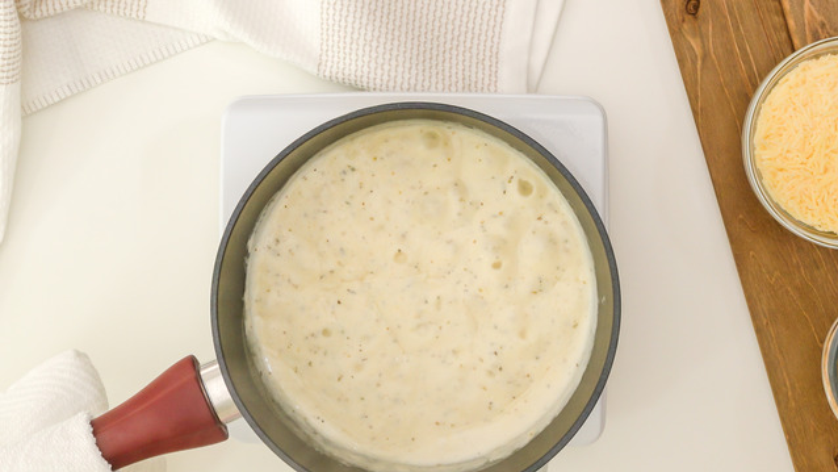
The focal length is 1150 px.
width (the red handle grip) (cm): 3.2
